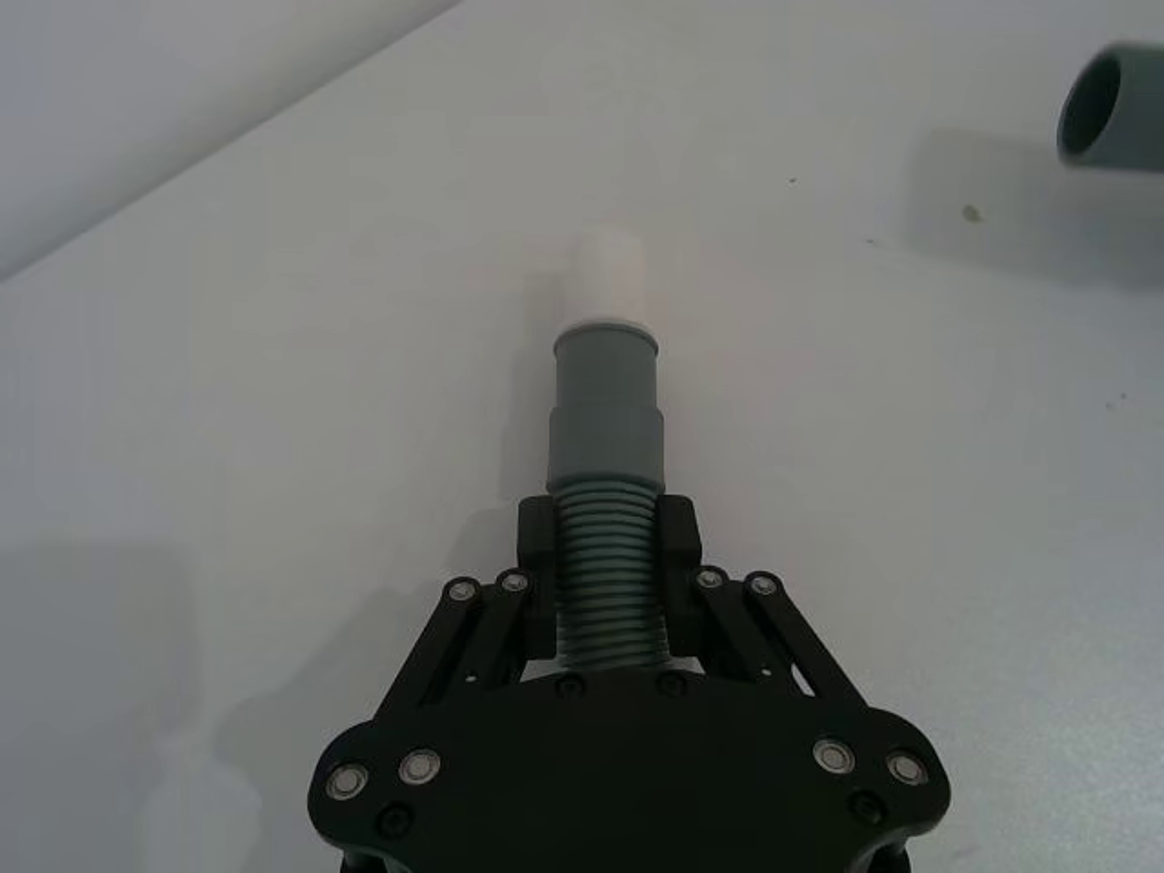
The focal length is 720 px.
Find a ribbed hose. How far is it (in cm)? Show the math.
Location: (612, 619)
Opposite edges: (559, 577), (653, 572)
Size in the image = √((653 - 559)² + (577 - 572)²) = 94 px
Physical size ≈ 2.0 cm
Depth = focal length · physical size / size in the image = 720 · 2.0 / 94 = 15.3 cm
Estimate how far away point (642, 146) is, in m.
0.235
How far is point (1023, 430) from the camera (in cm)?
19.3
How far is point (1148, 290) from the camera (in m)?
0.213
